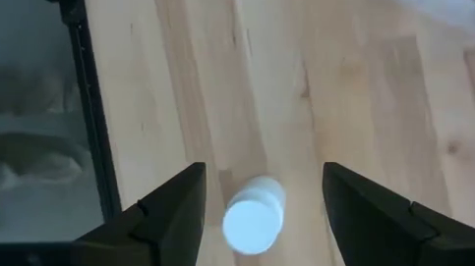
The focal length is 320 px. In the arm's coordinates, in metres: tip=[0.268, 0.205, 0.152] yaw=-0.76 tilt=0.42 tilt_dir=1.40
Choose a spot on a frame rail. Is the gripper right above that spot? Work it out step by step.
Frame rail: pixel (89, 118)
Going straight down, the gripper lands at: (301, 147)
Gap right in the image ≈ -0.194 m
Gap up in the image ≈ 0.023 m
Image right, in the arm's axes = (cos(yaw), sin(yaw)) = (cos(-0.76), sin(-0.76)) = (0.725, -0.689)
Image up, in the arm's axes = (-sin(yaw), cos(yaw)) = (0.689, 0.725)
Move = gap right · image right + gap up · image up = -0.194 · (0.725, -0.689) + 0.023 · (0.689, 0.725) = (-0.125, 0.150) m
Goal = tip + move = (0.268, 0.205) + (-0.125, 0.150) = (0.143, 0.355) m
Distance to move = √((-0.125)² + 0.150²) = 0.195 m
Lined up (within 0.02 m)? 0.195 ≥ 0.02, so no
